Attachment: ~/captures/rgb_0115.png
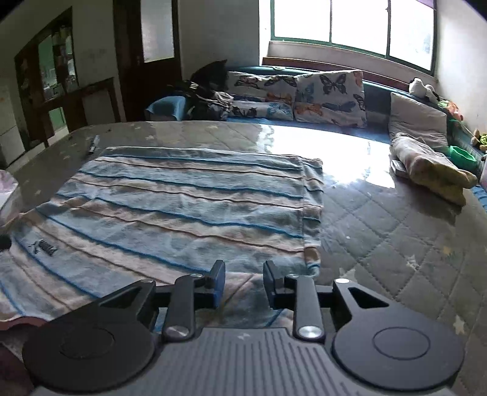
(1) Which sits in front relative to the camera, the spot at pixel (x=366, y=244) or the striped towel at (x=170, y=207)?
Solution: the spot at pixel (x=366, y=244)
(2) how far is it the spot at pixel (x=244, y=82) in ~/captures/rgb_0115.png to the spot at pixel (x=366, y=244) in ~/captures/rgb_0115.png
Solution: 69.4 inches
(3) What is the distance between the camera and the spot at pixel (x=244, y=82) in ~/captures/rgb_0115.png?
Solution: 63.3 inches
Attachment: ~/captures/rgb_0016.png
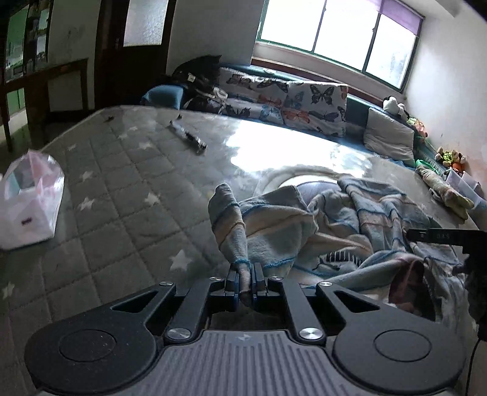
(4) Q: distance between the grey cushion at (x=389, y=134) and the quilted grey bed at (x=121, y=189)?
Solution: 87.1 inches
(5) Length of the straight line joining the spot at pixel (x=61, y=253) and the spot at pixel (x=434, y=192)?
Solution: 31.5 inches
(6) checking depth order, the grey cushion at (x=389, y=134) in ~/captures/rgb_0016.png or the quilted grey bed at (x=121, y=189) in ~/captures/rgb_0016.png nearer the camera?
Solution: the quilted grey bed
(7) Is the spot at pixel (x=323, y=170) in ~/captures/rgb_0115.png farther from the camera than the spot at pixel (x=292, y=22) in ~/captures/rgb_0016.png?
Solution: no
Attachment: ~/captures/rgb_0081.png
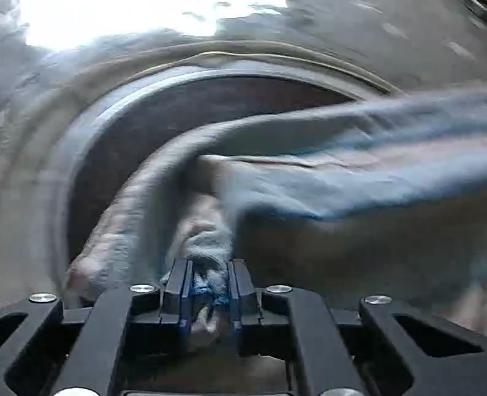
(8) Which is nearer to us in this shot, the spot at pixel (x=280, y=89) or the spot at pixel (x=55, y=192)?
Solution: the spot at pixel (x=55, y=192)
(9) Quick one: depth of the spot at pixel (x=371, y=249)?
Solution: 7.3 inches
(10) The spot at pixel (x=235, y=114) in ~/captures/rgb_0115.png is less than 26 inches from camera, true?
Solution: no
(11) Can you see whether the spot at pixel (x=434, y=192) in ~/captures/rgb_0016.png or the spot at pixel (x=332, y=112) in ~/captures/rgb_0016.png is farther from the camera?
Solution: the spot at pixel (x=332, y=112) in ~/captures/rgb_0016.png
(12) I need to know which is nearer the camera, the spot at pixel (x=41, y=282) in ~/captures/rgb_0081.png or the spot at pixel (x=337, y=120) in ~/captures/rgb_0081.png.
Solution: the spot at pixel (x=41, y=282) in ~/captures/rgb_0081.png
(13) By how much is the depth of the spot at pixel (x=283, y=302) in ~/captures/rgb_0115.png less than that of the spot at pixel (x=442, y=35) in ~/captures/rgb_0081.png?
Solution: 11.8 inches
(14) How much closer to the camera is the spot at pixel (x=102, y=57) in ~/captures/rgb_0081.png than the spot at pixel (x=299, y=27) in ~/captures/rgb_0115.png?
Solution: 62.9 inches
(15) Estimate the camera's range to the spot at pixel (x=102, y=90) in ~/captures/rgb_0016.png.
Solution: 72.6 inches
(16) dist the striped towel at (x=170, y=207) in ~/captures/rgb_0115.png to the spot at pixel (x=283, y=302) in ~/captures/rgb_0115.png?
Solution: 7.9 inches
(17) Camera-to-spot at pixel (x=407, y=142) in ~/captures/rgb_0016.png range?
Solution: 67.5 inches
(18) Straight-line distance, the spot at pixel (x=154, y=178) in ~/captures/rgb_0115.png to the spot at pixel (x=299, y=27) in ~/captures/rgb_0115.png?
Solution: 105.4 inches
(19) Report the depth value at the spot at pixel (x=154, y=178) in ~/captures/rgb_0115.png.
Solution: 12.6 inches
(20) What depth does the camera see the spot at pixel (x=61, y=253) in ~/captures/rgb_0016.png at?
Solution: 6.6 inches
